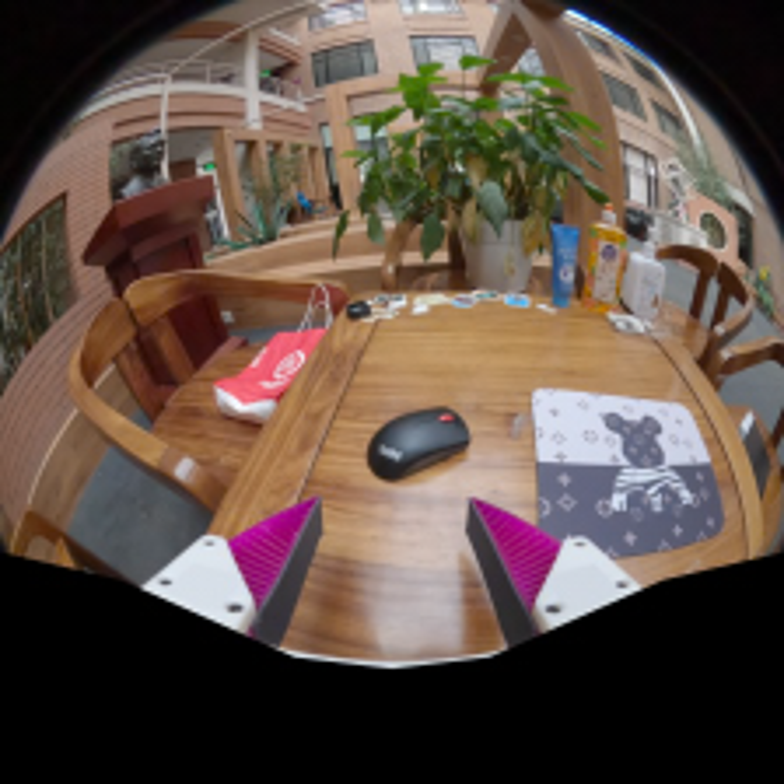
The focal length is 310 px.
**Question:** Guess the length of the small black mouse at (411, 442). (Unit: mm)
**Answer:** Around 93 mm long.

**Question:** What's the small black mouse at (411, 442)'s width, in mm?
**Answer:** It's about 45 mm across.

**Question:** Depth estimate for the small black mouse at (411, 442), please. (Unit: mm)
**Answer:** It's 266 mm away.

